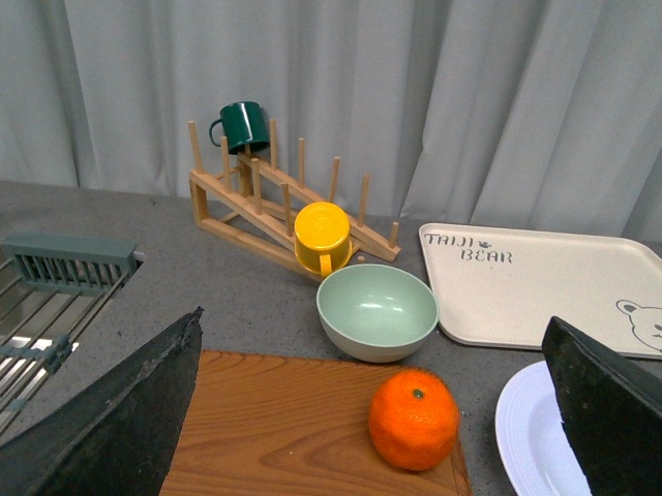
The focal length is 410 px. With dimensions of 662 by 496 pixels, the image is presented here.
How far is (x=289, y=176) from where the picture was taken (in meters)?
0.733

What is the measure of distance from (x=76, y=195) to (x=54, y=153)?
8.4 cm

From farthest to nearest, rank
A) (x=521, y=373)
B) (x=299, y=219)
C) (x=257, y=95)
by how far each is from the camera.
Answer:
(x=257, y=95)
(x=299, y=219)
(x=521, y=373)

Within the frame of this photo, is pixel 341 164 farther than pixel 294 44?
Yes

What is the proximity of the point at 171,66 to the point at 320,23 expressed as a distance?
251 millimetres

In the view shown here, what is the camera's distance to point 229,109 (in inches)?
26.05

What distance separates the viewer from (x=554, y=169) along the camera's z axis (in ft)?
2.233

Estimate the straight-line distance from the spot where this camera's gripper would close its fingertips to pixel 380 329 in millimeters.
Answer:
411

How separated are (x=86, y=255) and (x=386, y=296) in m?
0.440

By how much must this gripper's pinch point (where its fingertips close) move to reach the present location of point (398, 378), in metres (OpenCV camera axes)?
(0.048, 0.088, 0.250)

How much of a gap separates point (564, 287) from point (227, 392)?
0.497m

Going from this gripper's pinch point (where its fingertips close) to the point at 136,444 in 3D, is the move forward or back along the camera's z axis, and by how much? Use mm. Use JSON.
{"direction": "back", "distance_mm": 29}

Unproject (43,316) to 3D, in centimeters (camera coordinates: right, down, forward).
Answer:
(-40.0, 8.7, 57.1)

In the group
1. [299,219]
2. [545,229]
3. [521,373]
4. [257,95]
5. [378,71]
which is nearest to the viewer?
[521,373]

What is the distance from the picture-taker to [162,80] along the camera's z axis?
2.222 feet

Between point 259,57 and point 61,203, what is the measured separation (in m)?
0.451

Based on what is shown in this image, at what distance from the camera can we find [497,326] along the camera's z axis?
0.525 meters

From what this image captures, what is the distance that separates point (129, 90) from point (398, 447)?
2.200 ft

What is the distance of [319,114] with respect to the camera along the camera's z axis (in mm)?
668

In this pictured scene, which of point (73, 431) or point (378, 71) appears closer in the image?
point (73, 431)

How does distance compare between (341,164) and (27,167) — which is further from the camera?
(27,167)

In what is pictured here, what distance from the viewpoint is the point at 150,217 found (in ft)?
2.360

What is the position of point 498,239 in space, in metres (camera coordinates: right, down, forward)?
(0.290, -0.026, 0.713)

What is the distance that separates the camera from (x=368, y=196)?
0.736 meters

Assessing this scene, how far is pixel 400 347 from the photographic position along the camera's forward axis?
1.366 ft

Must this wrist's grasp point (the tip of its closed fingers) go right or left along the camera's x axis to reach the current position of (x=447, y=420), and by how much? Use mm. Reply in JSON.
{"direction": "right", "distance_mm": 83}

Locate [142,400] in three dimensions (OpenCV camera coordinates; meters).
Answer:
(-0.034, 0.026, 0.073)
